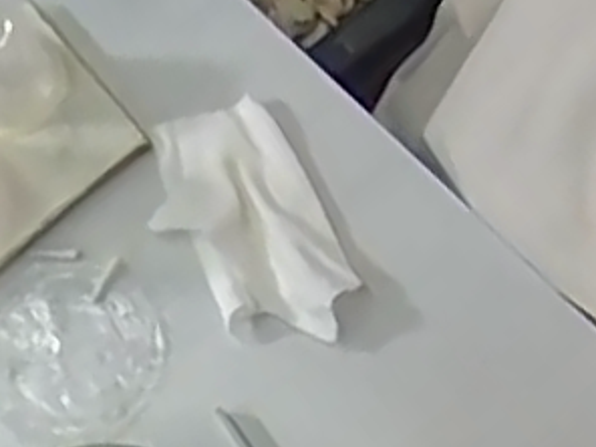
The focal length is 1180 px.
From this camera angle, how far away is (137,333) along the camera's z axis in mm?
365

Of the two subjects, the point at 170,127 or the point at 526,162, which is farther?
the point at 170,127

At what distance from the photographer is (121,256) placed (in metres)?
0.371

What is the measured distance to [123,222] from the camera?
37.6 centimetres

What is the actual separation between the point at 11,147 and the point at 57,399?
82mm

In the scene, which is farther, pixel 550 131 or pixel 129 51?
pixel 129 51

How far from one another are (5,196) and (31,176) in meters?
0.010

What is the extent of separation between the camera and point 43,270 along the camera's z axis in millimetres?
371

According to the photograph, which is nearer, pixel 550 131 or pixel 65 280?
pixel 550 131

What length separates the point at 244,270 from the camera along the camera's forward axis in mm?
361

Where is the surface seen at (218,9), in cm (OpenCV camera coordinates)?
(-2.8, -7.5, 41.4)

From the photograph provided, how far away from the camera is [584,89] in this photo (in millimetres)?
303

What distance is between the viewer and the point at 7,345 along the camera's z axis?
364 mm

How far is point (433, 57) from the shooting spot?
500mm

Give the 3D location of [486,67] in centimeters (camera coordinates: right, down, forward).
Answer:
(5.7, -4.7, 35.7)

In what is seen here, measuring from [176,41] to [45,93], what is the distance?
0.051m

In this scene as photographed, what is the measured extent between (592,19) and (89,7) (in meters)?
0.186

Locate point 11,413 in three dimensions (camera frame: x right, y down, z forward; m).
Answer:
(-0.086, 0.057, 0.358)

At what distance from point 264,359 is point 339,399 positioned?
2.6 centimetres

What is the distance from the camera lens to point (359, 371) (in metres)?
0.358

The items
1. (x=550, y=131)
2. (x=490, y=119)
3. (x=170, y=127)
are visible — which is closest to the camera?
(x=550, y=131)

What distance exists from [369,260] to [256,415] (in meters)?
0.060

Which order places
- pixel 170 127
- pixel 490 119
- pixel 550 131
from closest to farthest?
pixel 550 131, pixel 490 119, pixel 170 127
